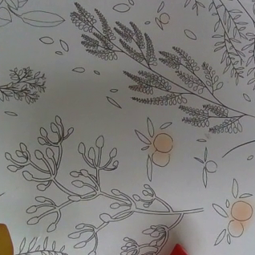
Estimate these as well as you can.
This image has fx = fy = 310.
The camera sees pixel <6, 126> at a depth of 157mm.
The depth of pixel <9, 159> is 157mm.
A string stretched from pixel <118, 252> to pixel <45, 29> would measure 118mm.
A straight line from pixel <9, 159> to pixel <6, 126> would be 16mm long.
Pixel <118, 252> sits 159mm from the camera.
